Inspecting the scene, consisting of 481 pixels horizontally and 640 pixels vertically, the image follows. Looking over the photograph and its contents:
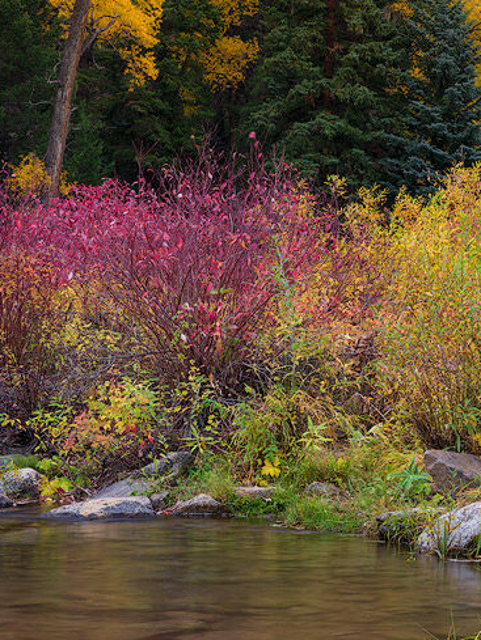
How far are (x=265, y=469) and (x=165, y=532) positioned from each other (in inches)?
53.0

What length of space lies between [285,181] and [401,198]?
2.12 m

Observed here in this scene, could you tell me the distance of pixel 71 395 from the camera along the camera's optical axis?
14354 millimetres

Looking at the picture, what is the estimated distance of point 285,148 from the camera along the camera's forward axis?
36754 mm

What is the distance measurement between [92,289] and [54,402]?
1167 millimetres

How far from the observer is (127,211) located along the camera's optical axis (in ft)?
46.9

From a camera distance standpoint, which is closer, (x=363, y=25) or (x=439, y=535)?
(x=439, y=535)

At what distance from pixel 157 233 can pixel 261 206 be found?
1505 millimetres

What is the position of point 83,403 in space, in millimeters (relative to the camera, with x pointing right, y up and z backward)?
(-1523, -812, -14522)

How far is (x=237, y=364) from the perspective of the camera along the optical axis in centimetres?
1400

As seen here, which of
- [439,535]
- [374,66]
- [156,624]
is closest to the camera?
[156,624]

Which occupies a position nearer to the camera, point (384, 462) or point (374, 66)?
point (384, 462)

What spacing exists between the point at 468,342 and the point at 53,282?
4.27m

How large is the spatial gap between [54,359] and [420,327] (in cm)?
381

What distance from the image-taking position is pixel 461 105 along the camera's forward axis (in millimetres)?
35179

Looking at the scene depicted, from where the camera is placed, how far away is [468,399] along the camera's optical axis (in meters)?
12.6

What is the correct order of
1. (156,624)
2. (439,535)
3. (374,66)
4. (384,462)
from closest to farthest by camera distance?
(156,624) < (439,535) < (384,462) < (374,66)

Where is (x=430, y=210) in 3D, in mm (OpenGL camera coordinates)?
(1894, 1100, -15096)

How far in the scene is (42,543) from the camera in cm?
1138

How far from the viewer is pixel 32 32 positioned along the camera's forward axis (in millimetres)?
38492

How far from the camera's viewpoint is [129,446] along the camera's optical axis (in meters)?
13.9

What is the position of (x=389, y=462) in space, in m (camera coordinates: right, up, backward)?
(1.25, -1.20, -12.69)
